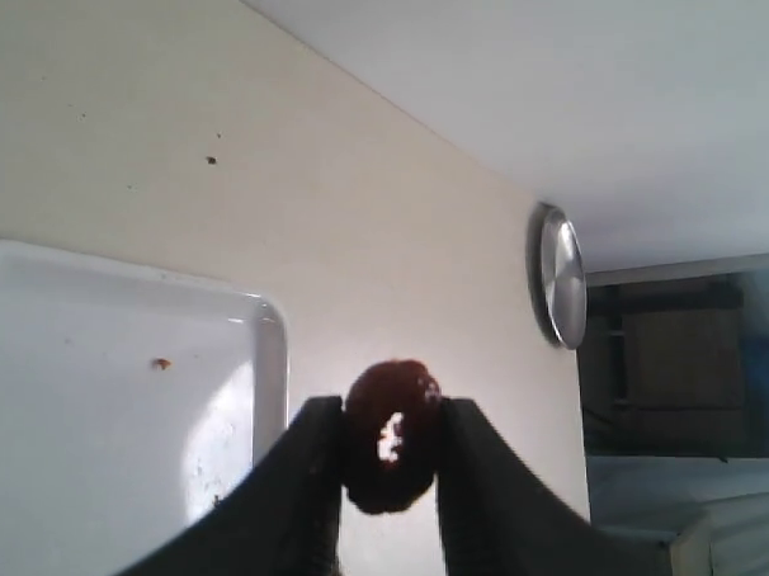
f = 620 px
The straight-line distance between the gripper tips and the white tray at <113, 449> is 206 mm.
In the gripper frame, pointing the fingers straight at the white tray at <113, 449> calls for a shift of 123 mm left and 98 mm down.
